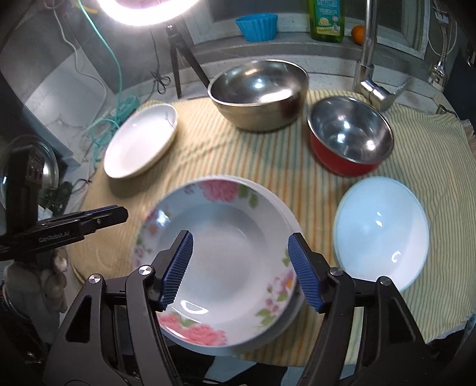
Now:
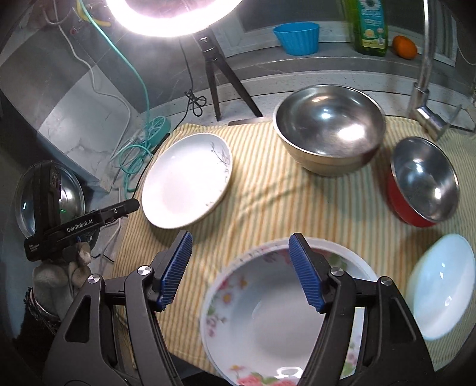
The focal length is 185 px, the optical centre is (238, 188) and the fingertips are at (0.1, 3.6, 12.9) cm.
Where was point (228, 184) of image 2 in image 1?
[171, 141]
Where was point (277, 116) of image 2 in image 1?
[213, 84]
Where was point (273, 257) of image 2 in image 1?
[191, 189]
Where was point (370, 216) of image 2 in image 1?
[293, 165]
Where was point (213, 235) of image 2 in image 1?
[155, 183]
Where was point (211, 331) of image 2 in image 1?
[137, 261]
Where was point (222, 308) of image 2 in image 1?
[149, 239]
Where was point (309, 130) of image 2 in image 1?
[242, 96]
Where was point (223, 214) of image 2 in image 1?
[164, 166]
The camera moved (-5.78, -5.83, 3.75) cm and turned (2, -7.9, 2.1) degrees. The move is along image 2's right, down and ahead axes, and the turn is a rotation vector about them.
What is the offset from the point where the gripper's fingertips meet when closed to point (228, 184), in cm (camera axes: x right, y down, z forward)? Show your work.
In image 1: (171, 141)
Lens distortion: too large to triangulate
Depth ≈ 24.6 cm
Right of the camera = (x - centre x) * depth / focal length = (228 - 238) * 24.6 / 185 = -1.3 cm
Down from the camera = (y - centre y) * depth / focal length = (184 - 188) * 24.6 / 185 = -0.5 cm
From the fingertips = (right, down, depth) - fingertips = (-1.3, -0.5, 24.6) - (0.1, 3.6, 12.9) = (-1.4, -4.1, 11.7) cm
Between the fingers? no
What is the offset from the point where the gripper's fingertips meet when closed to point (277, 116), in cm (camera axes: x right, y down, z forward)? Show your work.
In image 1: (213, 84)
Lens distortion: too large to triangulate
Depth ≈ 21.5 cm
Right of the camera ≈ 4.9 cm
Down from the camera ≈ -9.0 cm
From the fingertips = (right, down, depth) - fingertips = (4.9, -9.0, 21.5) - (0.1, 3.6, 12.9) = (4.8, -12.6, 8.6) cm
Between the fingers? no
